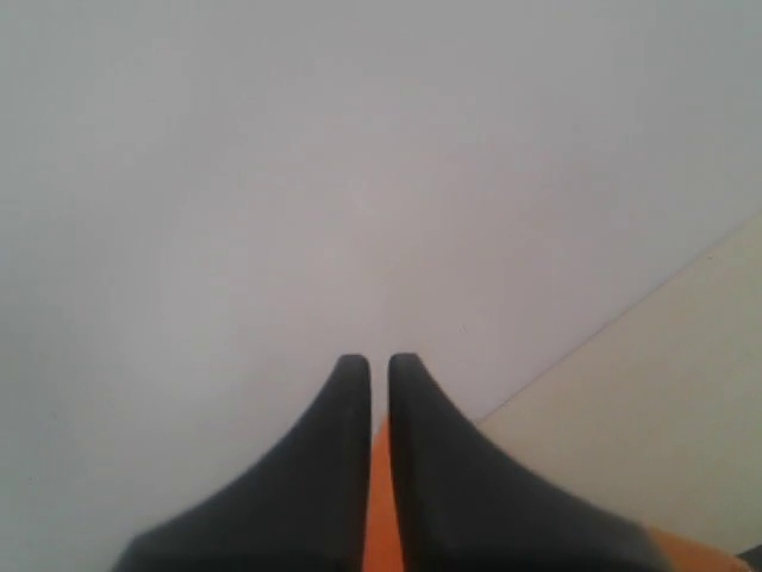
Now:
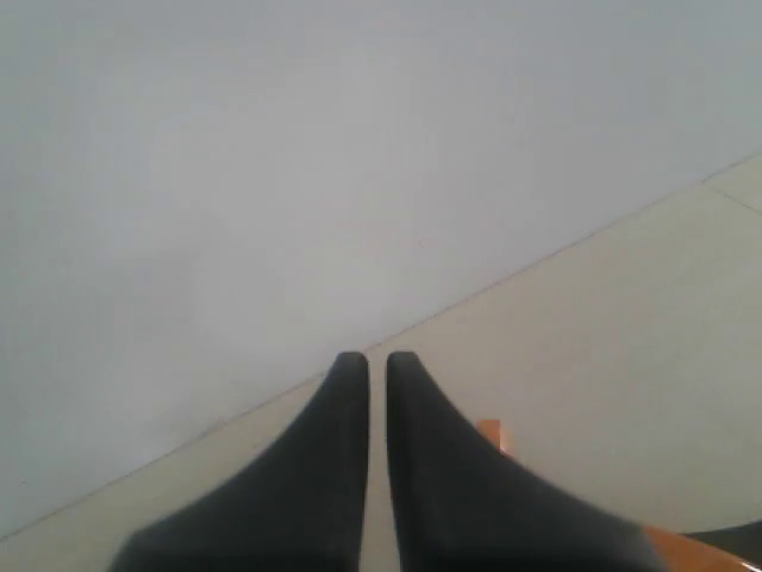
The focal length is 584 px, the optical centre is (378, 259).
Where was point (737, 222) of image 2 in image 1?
out of view
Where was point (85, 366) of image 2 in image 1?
[149, 509]
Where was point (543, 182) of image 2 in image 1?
[580, 248]
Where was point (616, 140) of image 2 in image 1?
[648, 191]
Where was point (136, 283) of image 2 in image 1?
[183, 418]
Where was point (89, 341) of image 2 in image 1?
[149, 483]
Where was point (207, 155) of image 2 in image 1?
[227, 287]
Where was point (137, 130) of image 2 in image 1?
[159, 277]
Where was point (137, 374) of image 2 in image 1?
hidden
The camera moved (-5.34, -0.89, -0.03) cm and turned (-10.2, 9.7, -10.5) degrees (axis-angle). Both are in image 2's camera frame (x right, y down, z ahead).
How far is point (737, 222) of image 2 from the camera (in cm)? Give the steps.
In image 1: out of view, so can't triangulate
Estimated depth ≈ 60.9 cm
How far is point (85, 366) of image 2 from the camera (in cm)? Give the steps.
In image 1: (149, 509)
Lens distortion: small
With the camera's turn undone = (149, 509) rotated by (10.2, -9.7, 10.5) degrees = (7, 355)
Disparity in x = 7 - 85 = -78 px
Pixels from centre = 7 - 378 = -371 px
Depth = (focal length × move right - pixels from centre × move ahead) / disparity = (584 × (-5.34) - (-371) × (-0.03)) / (-78) = (-3118.56 - 11.13) / (-78) = -3129.69 / (-78) = 40.1 cm
